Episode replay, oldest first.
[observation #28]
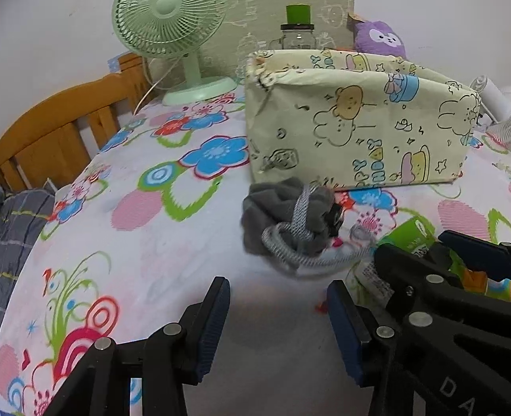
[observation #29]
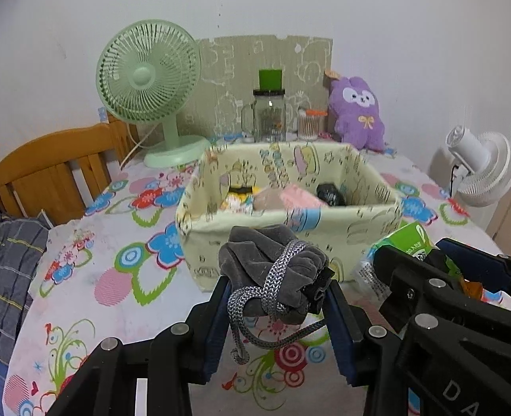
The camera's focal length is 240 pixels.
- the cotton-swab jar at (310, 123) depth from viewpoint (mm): 580
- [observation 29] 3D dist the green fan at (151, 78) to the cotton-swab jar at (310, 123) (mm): 391
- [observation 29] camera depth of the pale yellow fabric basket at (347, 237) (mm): 195
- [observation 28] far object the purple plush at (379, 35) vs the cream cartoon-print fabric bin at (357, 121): purple plush
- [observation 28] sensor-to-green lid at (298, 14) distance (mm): 384
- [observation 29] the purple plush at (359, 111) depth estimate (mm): 525
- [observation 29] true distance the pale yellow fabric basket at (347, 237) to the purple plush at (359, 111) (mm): 455
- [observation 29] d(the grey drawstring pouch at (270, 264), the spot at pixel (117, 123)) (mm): 663
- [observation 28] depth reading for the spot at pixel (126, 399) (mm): 50
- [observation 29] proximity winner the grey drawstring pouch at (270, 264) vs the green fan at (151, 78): grey drawstring pouch
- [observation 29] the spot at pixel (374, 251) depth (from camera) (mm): 117
